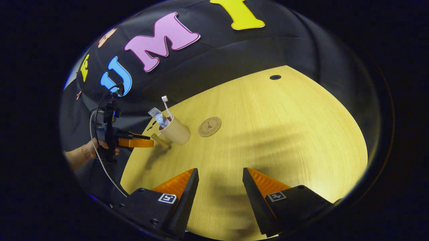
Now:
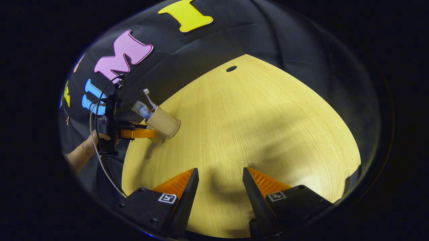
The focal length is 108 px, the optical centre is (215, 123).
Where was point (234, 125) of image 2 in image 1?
[290, 132]
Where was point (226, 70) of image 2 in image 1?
[270, 77]
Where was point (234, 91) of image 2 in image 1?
[285, 100]
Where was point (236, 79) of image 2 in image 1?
[284, 88]
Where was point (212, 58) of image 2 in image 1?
[257, 62]
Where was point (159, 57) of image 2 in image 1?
[203, 48]
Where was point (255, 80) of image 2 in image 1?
[303, 94]
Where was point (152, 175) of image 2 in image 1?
[176, 173]
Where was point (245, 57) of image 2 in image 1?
[288, 68]
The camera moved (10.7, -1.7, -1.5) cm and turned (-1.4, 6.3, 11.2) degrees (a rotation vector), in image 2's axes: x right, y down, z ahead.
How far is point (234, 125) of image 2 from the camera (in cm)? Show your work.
Match in image 1: (290, 132)
Lens distortion: too large to triangulate
Depth by eye ≈ 23.9 cm
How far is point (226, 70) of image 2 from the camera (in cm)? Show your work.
Match in image 1: (270, 77)
Lens distortion: too large to triangulate
Depth by eye ≈ 43.1 cm
